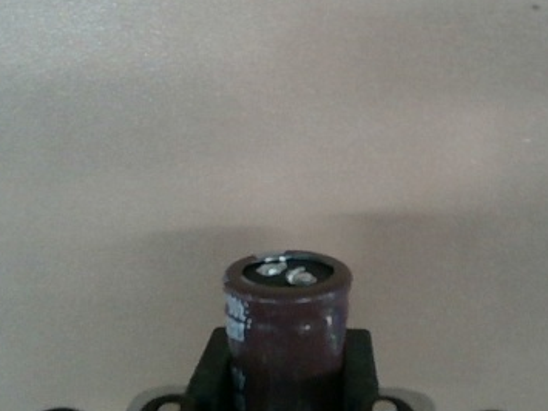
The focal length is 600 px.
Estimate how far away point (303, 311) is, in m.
0.12
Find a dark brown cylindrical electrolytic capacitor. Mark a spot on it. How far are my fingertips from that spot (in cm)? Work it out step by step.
Where the fingertips would meet: at (290, 384), depth ≈ 16.4 cm
Dark brown cylindrical electrolytic capacitor: at (286, 297), depth ≈ 12.4 cm
Forward = object depth − fingertip depth = 12.4 − 16.4 = -4.0 cm
Right of the fingertips ≈ 0.2 cm
Down from the fingertips ≈ -3.3 cm
Total distance = √(forward² + right² + down²) = √((-4.0)² + 0.2² + (-3.3)²) = 5.2 cm
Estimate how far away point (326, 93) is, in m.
0.18
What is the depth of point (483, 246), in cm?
19.3
